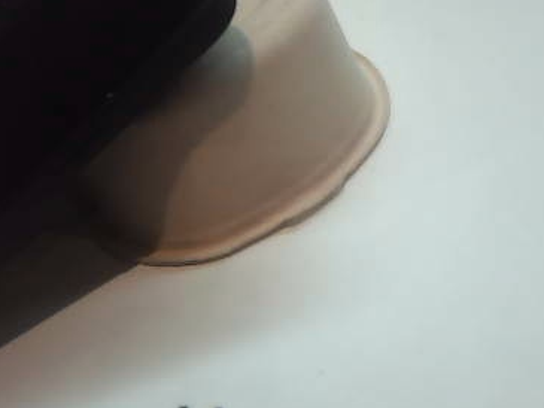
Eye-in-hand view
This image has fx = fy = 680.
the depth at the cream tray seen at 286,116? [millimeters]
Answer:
198
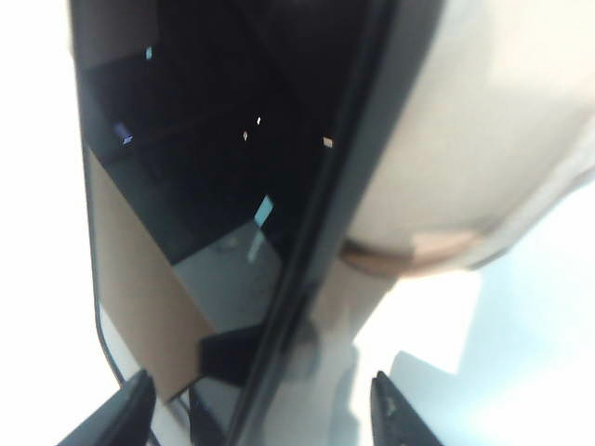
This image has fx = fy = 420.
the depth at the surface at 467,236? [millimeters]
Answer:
105
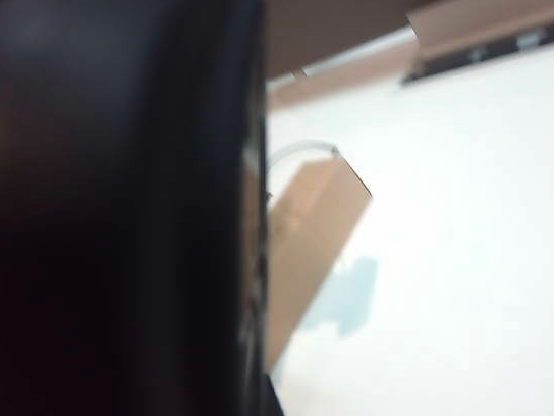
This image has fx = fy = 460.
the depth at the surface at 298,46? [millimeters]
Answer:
899
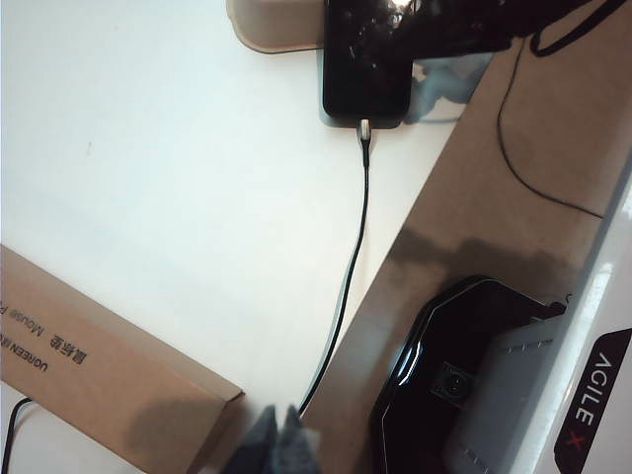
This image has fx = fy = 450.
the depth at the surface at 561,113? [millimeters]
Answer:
1271
